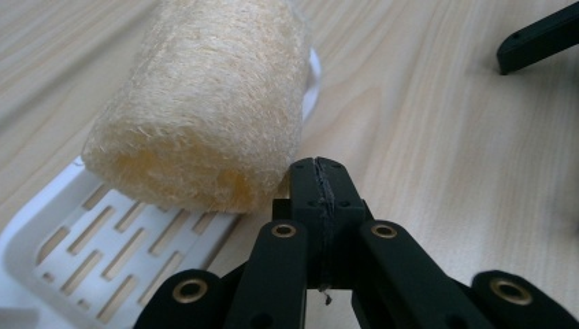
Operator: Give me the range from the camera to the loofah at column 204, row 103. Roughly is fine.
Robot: 9 cm
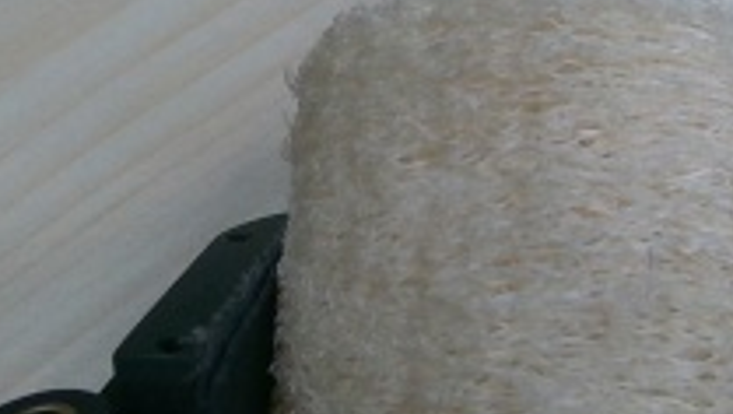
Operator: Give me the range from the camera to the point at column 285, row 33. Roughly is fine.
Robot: 15 cm
